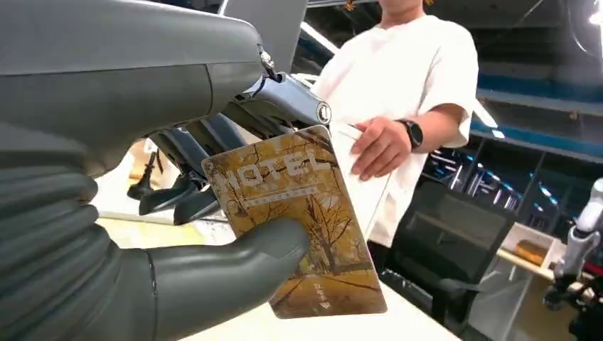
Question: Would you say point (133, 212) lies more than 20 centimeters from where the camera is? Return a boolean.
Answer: True

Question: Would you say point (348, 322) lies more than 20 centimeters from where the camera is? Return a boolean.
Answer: True

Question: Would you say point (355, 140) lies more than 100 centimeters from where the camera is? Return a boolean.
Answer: False

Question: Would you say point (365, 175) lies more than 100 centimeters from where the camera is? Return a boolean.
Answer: False

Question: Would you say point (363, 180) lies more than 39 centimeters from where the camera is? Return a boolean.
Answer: True

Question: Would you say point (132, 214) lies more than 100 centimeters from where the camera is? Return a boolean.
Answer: False

